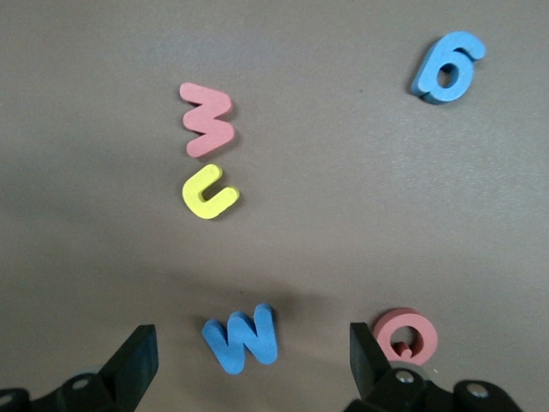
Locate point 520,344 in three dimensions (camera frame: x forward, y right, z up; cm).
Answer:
(18.2, 13.7, -7.7)

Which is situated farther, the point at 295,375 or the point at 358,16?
the point at 295,375

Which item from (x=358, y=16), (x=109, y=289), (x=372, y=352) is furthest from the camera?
(x=109, y=289)

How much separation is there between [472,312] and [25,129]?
0.26 metres

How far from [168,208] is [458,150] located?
15.4 centimetres

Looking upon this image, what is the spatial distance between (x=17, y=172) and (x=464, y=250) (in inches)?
9.53

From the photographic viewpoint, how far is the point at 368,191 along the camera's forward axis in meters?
0.17

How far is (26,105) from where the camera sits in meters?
0.17

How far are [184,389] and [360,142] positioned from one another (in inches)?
6.68

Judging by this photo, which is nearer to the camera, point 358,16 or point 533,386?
point 358,16

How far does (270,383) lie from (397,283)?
0.09 meters

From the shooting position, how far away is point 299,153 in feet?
0.56

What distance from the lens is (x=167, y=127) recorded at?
172 mm

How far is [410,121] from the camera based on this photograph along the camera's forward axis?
169 mm

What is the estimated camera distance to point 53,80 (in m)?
0.17

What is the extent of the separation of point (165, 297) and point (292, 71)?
0.452ft

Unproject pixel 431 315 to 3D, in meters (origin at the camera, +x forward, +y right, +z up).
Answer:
(0.182, 0.086, -0.060)

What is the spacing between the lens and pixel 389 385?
100mm

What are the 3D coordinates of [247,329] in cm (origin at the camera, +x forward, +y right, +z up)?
(17.7, -1.4, -6.6)

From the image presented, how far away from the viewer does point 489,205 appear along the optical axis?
0.568 ft

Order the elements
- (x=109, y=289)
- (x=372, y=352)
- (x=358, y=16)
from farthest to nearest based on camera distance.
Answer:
(x=109, y=289)
(x=358, y=16)
(x=372, y=352)

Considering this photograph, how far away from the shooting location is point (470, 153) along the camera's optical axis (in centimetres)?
17.0
